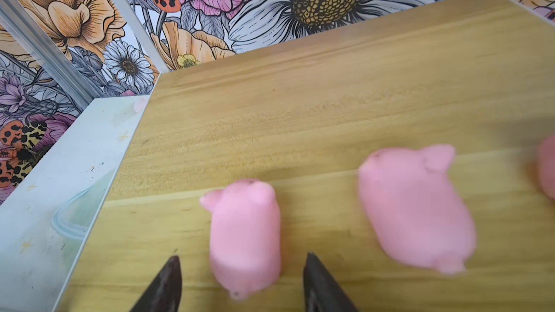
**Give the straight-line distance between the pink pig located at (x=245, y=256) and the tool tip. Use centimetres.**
0.9 centimetres away.

